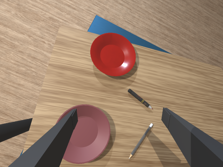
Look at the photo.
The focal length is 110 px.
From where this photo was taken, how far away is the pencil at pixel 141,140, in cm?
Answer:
Roughly 33.3 cm from the viewpoint.
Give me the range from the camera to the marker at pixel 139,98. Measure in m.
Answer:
Looks like 0.353 m.
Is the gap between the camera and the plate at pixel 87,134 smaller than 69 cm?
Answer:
yes
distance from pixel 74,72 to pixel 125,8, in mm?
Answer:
Straight line: 1590 mm.
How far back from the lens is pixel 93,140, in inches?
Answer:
The camera is 12.1 in from pixel 93,140.
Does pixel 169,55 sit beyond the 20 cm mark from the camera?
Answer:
yes
